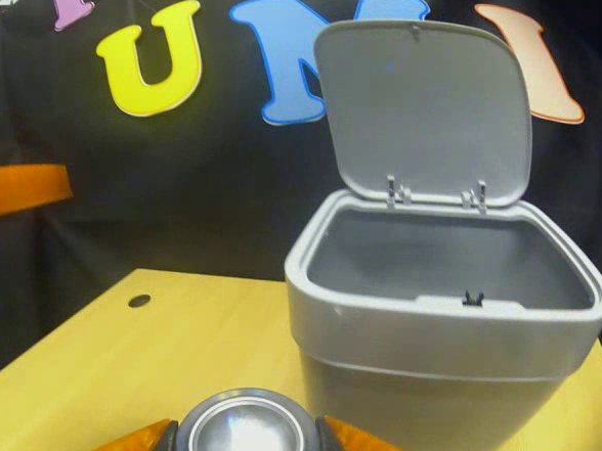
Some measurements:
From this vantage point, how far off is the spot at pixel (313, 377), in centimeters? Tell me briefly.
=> Estimated at 16.1 centimeters.
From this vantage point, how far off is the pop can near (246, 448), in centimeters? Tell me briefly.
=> Estimated at 9.6 centimeters.
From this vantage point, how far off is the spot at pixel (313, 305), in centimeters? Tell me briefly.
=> Estimated at 13.7 centimeters.
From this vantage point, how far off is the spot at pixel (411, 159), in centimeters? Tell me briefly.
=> Estimated at 27.1 centimeters.
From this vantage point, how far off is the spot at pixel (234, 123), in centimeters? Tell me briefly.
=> Estimated at 53.9 centimeters.
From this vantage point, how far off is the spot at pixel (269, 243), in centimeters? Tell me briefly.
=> Estimated at 61.6 centimeters.
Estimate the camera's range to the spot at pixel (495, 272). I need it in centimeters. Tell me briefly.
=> 28.8 centimeters or so.
